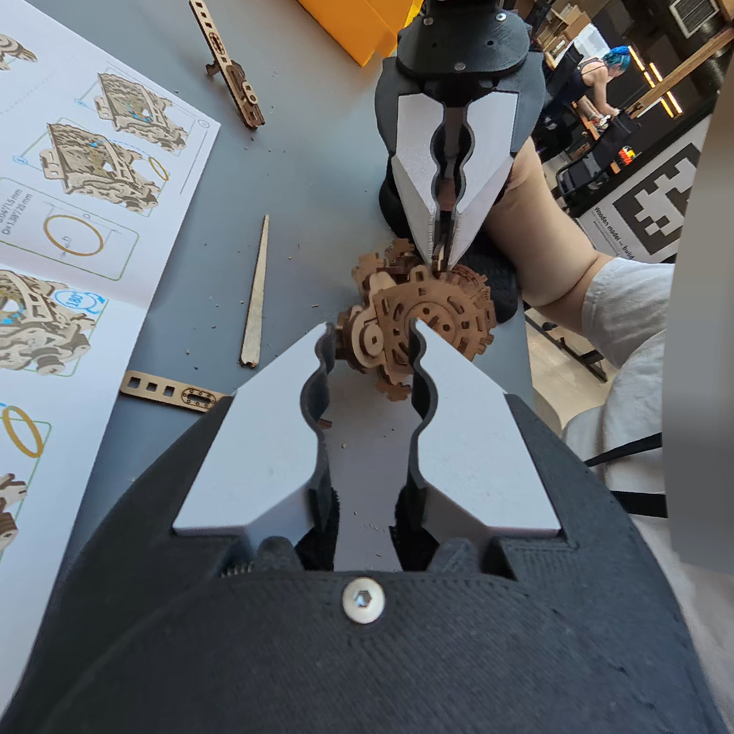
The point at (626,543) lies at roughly 61 mm from the camera.
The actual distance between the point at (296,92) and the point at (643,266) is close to 380 mm.
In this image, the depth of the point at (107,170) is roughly 162 mm.
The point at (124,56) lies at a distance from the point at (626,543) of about 312 mm.
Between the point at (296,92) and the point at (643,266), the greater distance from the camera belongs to the point at (643,266).
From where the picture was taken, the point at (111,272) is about 147 mm away.
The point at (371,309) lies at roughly 156 mm from the camera.
